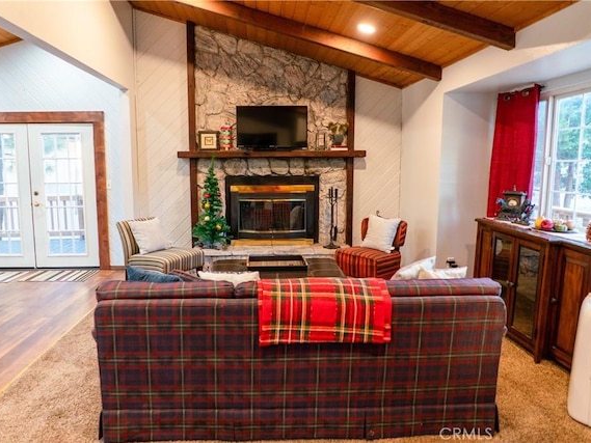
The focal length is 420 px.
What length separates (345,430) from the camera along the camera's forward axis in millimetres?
2177

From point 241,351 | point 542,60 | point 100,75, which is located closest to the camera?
point 241,351

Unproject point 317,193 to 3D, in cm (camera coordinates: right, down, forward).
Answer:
(30, -39, 582)

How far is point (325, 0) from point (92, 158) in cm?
364

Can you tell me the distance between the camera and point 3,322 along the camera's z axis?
378 cm

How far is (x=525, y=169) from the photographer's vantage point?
4.07 meters

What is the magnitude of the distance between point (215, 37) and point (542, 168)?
4140mm

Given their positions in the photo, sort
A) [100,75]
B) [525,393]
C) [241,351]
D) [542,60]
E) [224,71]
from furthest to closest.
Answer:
1. [224,71]
2. [100,75]
3. [542,60]
4. [525,393]
5. [241,351]

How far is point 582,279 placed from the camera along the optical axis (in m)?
2.70

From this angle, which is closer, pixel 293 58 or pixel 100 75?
pixel 100 75

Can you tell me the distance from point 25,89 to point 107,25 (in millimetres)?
1794

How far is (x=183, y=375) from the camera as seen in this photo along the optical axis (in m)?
2.09

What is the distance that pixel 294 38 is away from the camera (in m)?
4.85

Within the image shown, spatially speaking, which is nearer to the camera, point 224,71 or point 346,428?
point 346,428

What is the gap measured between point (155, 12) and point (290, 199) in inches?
116

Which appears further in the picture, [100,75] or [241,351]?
[100,75]

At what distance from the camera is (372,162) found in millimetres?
5863

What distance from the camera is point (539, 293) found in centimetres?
299

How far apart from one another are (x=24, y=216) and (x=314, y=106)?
4.15 m

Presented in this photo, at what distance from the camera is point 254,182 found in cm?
571

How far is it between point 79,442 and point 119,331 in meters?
0.66

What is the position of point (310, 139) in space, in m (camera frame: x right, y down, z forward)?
(0.20, -1.11, 5.74)

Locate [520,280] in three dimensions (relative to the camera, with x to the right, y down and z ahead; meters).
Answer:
(1.74, 0.46, 3.27)
